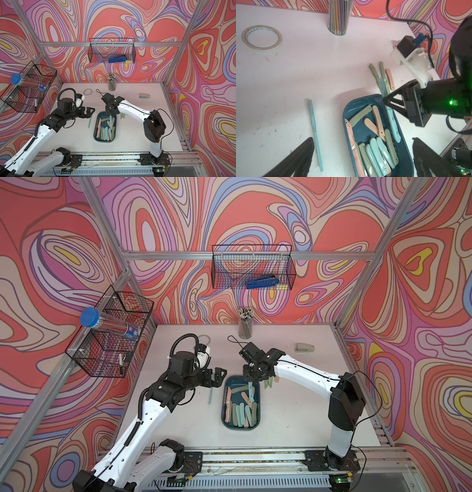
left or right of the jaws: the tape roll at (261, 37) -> Left
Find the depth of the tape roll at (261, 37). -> 12.0in
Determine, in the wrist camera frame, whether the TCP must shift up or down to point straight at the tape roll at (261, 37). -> Up
